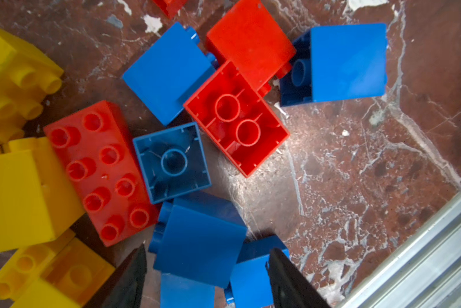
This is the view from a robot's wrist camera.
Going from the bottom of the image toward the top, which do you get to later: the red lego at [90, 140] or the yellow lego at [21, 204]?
the red lego

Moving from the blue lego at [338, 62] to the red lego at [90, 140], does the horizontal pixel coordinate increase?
no

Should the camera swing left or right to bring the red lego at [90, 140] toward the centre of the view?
left

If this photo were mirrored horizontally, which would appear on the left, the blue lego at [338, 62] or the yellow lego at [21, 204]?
the blue lego

